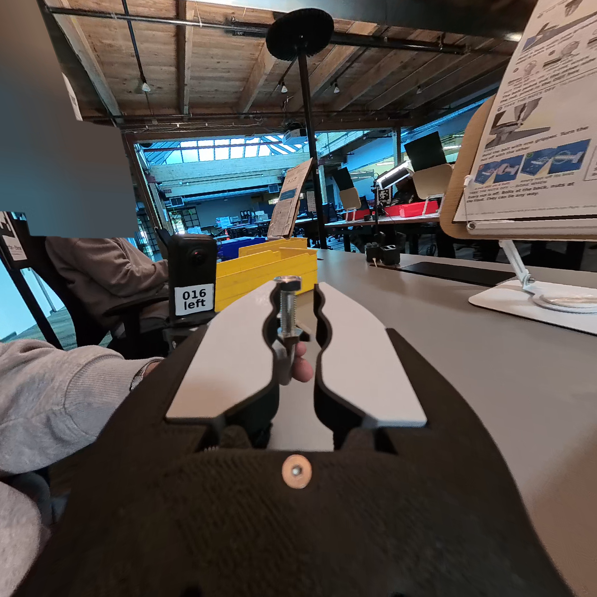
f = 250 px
depth of the bolt at x=288, y=307
Use m. Answer in JSON.

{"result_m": 0.14}

depth of point x=562, y=328
Use m. Answer in JSON.

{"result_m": 0.34}

depth of point x=293, y=227
Use m. Answer in JSON.

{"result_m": 1.34}

depth of point x=422, y=39
Use m. Answer in JSON.

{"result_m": 4.11}

depth of point x=445, y=39
Use m. Answer in JSON.

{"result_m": 4.19}

depth of point x=182, y=0
Use m. Answer in JSON.

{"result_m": 2.73}

Can you tell how far point x=358, y=247 is from the camera in m? Answer in JSON.

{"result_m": 3.72}

